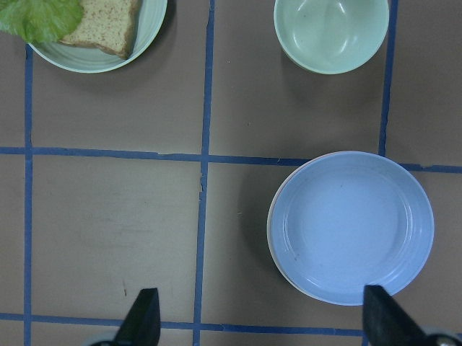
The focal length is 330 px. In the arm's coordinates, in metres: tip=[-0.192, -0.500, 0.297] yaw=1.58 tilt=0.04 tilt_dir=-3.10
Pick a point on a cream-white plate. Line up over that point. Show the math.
Cream-white plate: pixel (84, 60)
Where the gripper would land: (242, 200)
Error right in the image ≈ -0.209 m
Error up in the image ≈ 0.190 m
Image right, in the arm's axes = (cos(yaw), sin(yaw)) = (cos(1.58), sin(1.58)) = (-0.009, 1.000)
Image up, in the arm's axes = (-sin(yaw), cos(yaw)) = (-1.000, -0.009)
Move = error right × image right + error up × image up = -0.209 × (-0.009, 1.000) + 0.190 × (-1.000, -0.009) = (-0.188, -0.211) m
Goal = tip + move = (-0.192, -0.500) + (-0.188, -0.211) = (-0.380, -0.711) m
Length of the move = √((-0.188)² + (-0.211)²) = 0.283 m
Lined up before moving (within 0.02 m)? 0.283 ≥ 0.02, so no
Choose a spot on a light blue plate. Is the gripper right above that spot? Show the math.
Light blue plate: pixel (350, 218)
Where the gripper would land: (242, 200)
Error right in the image ≈ 0.149 m
Error up in the image ≈ -0.024 m
Image right, in the arm's axes = (cos(yaw), sin(yaw)) = (cos(1.58), sin(1.58)) = (-0.009, 1.000)
Image up, in the arm's axes = (-sin(yaw), cos(yaw)) = (-1.000, -0.009)
Move = error right × image right + error up × image up = 0.149 × (-0.009, 1.000) + (-0.024) × (-1.000, -0.009) = (0.023, 0.149) m
Goal = tip + move = (-0.192, -0.500) + (0.023, 0.149) = (-0.169, -0.351) m
Length of the move = √(0.023² + 0.149²) = 0.151 m
Lined up (within 0.02 m)? 0.151 ≥ 0.02, so no
